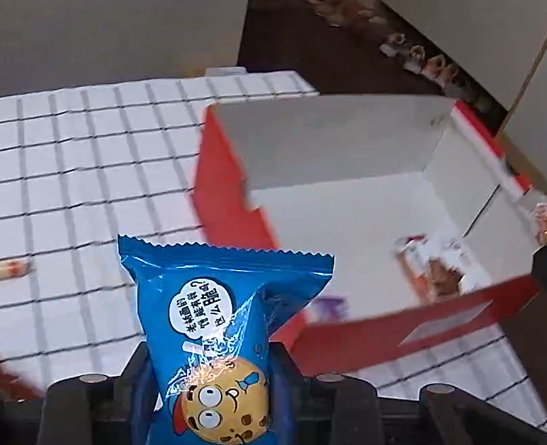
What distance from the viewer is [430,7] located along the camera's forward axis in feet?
7.294

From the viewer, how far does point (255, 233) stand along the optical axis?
13.55 inches

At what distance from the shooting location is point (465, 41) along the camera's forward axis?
210.4 centimetres

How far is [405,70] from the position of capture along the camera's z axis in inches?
94.95

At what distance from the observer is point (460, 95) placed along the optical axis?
226.3cm

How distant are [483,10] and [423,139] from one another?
1808mm

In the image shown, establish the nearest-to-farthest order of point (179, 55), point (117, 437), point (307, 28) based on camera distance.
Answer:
point (117, 437), point (179, 55), point (307, 28)

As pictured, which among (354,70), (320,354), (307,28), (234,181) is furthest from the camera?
(307,28)

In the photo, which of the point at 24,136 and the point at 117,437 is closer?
the point at 117,437

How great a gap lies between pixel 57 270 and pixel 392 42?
7.800 feet

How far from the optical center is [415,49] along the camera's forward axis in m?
2.376

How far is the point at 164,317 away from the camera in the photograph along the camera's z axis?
12.9 cm

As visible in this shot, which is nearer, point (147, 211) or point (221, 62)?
point (147, 211)

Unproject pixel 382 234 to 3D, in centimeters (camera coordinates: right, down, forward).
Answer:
(11.0, 1.2, 50.5)

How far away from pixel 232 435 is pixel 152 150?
0.433m

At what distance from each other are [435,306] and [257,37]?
2.202 m

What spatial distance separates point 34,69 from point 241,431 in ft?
4.259

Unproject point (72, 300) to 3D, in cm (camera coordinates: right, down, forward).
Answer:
(-15.9, 6.3, 37.9)

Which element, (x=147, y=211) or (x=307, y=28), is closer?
(x=147, y=211)

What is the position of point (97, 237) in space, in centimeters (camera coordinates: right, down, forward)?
(-15.4, 1.3, 42.7)

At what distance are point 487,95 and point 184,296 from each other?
239.3 centimetres

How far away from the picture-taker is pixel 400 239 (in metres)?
0.505

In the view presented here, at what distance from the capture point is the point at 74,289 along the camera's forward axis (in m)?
0.387
